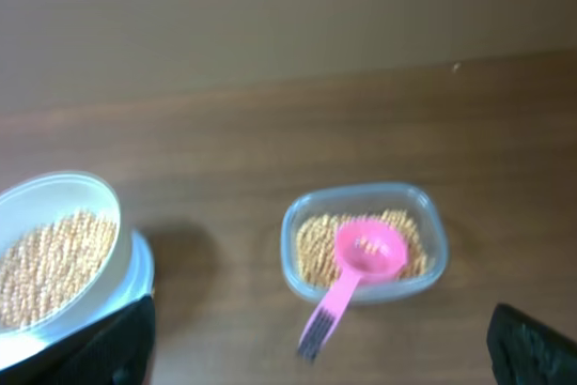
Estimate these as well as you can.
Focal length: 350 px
Prompt: Does the TCP fall short of the bowl near (103, 198) after 700 millimetres along its heading?
Response: nope

Prompt: how far is the scoop near (368, 248) away from the gripper tips
I need it in mm. Digits only.
Response: 286

Prompt: How far past the fingertips, in the pointing direction, is the tub near (433, 229), in mm? Digits only.
Response: 232

Prompt: How far left or right should I steer the arm to line up with the bowl near (103, 198), in mm? Digits only. Use signs: + is left.
Response: 246

